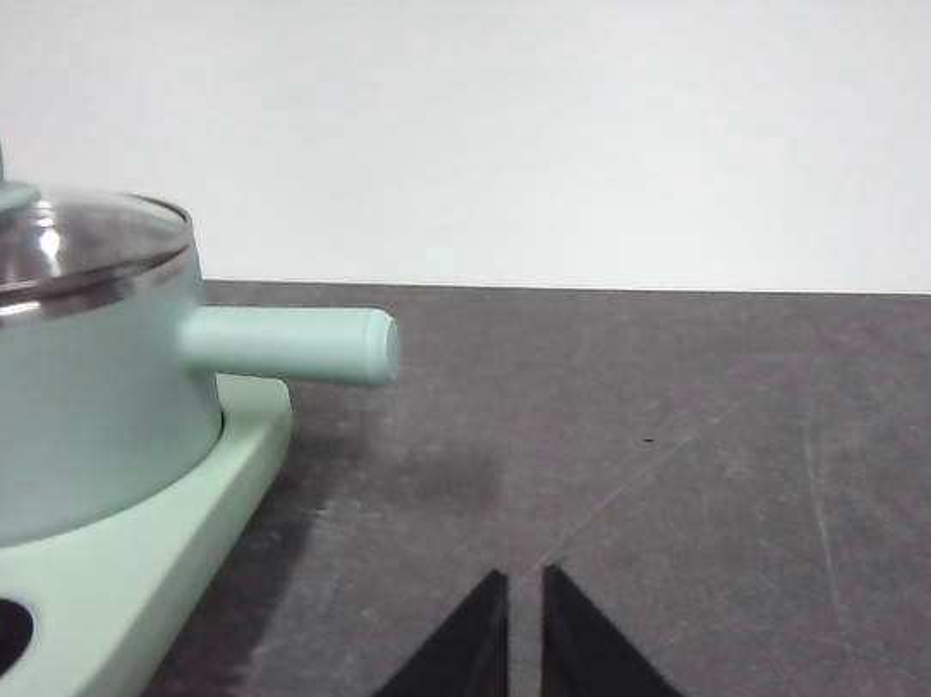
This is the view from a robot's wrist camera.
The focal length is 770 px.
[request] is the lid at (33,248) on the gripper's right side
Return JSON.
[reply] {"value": false}
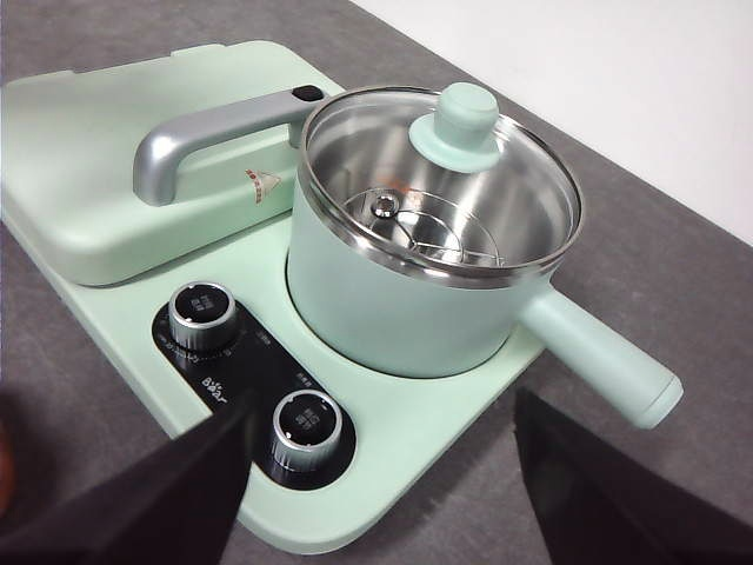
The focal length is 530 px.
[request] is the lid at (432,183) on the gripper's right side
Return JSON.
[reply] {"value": true}
